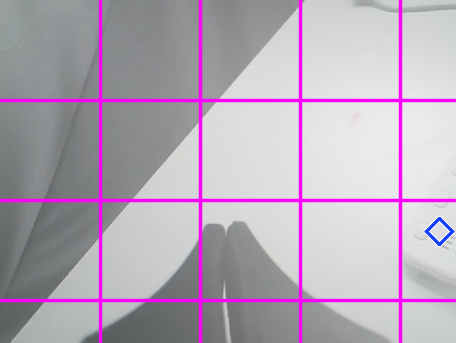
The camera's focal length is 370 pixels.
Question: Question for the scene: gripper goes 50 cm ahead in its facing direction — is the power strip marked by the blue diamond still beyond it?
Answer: no

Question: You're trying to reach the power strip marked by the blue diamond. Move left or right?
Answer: right

